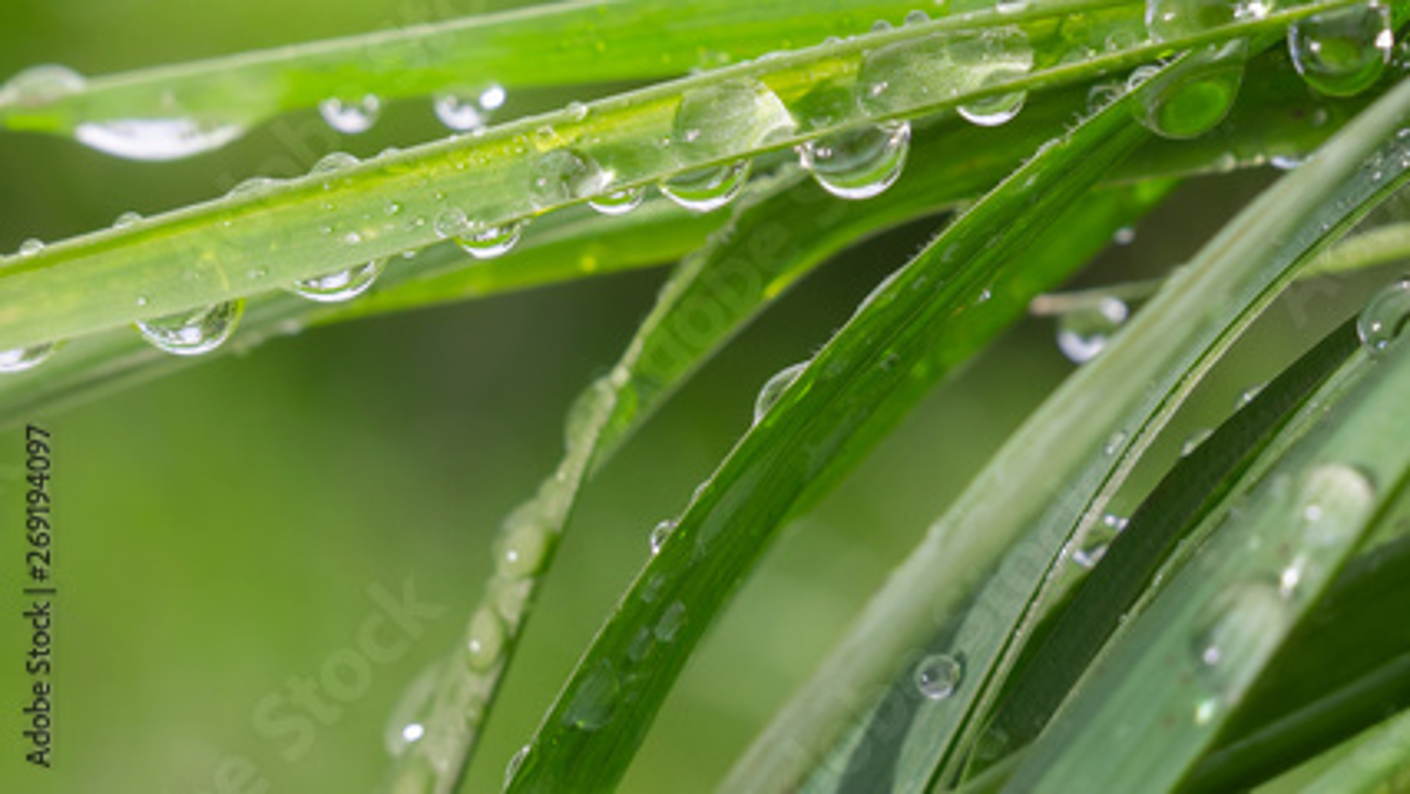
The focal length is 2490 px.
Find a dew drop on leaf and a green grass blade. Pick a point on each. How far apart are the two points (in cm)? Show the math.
Dew drop on leaf: pixel (193, 329), depth ≈ 8.9 cm
Green grass blade: pixel (832, 431), depth ≈ 8.7 cm
Difference in the image plane ≈ 2.3 cm
Depth difference = 8.9 − 8.7 = 0.2 cm
Straight-line distance = √(difference in the image plane² + depth difference²) = √(2.3² + 0.2²) = 2.3 cm
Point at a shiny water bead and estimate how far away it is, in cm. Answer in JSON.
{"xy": [948, 71], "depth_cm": 8.2}
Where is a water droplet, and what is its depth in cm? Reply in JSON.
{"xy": [157, 137], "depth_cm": 9.3}
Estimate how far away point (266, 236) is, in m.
0.08
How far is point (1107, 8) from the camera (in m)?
0.08
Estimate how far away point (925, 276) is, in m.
0.08
